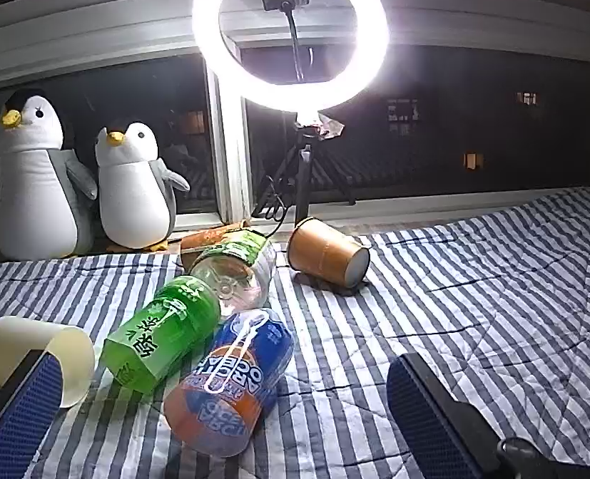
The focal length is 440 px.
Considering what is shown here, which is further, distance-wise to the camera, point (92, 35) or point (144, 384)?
point (92, 35)

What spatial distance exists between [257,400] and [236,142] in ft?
1.68

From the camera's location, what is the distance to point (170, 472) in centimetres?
27.9

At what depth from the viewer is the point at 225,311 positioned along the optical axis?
0.44 meters

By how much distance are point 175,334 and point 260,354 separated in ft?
0.31

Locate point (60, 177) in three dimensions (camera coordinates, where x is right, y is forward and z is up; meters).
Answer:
(-0.373, 0.632, 0.101)

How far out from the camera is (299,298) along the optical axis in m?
0.53

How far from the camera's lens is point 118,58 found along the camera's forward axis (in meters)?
0.65

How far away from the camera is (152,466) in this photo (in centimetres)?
28.4

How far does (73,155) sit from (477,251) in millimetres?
658

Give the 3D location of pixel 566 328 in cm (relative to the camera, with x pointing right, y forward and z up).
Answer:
(30.5, 41.5, -9.7)

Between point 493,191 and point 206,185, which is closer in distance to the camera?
point 206,185

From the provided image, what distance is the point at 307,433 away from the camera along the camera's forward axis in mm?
321

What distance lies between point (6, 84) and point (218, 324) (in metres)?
0.62

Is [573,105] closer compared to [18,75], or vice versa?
[18,75]

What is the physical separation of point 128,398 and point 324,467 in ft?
0.61

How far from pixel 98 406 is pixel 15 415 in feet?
0.99

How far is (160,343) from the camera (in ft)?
1.20

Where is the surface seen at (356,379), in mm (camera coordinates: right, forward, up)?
(58, 381, -125)

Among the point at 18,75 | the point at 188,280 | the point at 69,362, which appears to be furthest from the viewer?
the point at 18,75

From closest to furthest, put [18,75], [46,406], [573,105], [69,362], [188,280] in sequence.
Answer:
[46,406], [69,362], [188,280], [18,75], [573,105]

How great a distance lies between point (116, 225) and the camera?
2.207ft

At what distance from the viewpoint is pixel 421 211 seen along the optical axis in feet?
2.67
